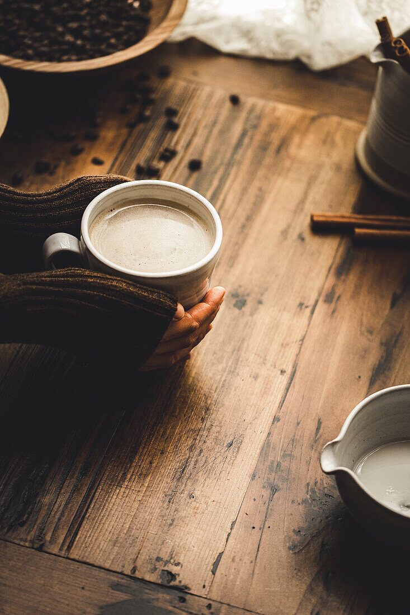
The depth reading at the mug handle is 0.517 meters.
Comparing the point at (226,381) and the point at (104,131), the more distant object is the point at (104,131).
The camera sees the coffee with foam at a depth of 0.534 meters.
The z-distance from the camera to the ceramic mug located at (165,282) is 0.505 meters.
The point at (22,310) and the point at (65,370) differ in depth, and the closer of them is the point at (22,310).
